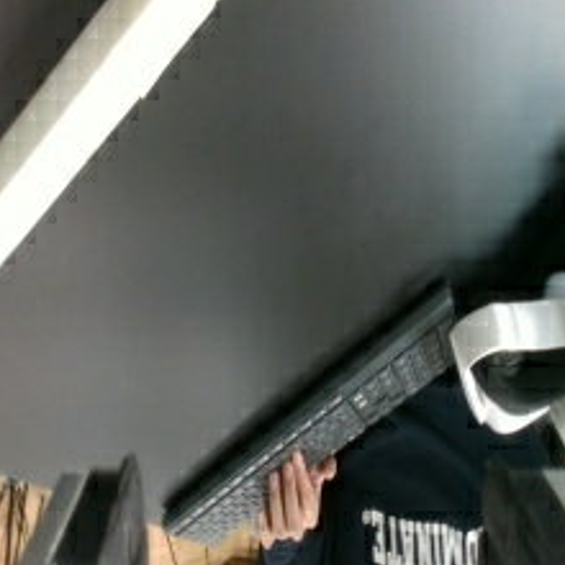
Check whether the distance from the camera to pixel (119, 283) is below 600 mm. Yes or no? Yes.
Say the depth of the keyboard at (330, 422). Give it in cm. 55.2 cm.
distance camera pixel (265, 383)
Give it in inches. 19.4 in.
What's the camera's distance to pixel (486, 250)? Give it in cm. 47.1 cm.
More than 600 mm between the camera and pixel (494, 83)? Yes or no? No.
